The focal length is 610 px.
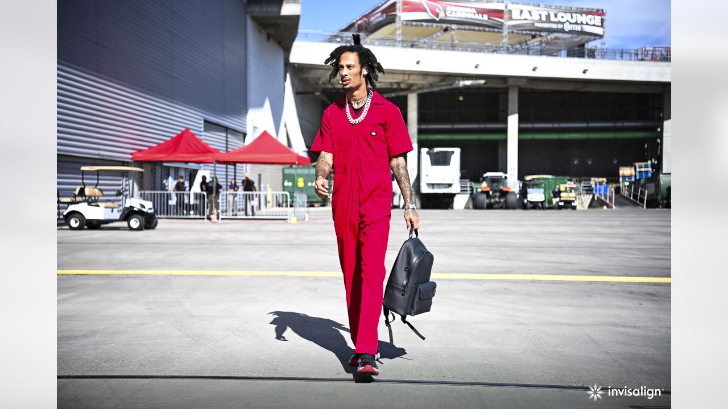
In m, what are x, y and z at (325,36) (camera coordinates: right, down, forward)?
(-2.66, -11.46, 41.91)

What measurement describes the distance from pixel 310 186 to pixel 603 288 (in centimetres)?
2980

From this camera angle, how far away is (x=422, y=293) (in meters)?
3.84

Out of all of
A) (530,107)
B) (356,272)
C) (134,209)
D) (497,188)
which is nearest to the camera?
(356,272)

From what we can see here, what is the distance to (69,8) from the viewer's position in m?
17.2

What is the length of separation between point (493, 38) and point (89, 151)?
146ft

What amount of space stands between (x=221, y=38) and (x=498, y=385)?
28.3 m

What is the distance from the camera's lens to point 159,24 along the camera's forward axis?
2306cm

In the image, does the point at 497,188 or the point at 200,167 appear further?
the point at 497,188

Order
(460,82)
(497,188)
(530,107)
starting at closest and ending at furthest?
1. (497,188)
2. (460,82)
3. (530,107)

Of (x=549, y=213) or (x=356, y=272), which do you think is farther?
(x=549, y=213)

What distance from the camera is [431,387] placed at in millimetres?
3508

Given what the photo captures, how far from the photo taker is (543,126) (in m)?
54.3

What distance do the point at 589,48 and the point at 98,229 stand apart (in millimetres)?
39812

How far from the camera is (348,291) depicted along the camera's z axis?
396 cm

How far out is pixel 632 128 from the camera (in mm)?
53500

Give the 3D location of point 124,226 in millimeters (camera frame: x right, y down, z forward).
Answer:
(-7065, 647, 18156)

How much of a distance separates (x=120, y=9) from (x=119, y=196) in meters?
6.13

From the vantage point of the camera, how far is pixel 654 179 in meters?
35.5

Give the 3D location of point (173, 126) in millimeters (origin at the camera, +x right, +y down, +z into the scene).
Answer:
(-7680, -3134, 24812)

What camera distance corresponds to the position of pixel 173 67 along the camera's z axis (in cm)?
2439

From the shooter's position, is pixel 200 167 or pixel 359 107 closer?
pixel 359 107

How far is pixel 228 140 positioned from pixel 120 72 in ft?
37.6
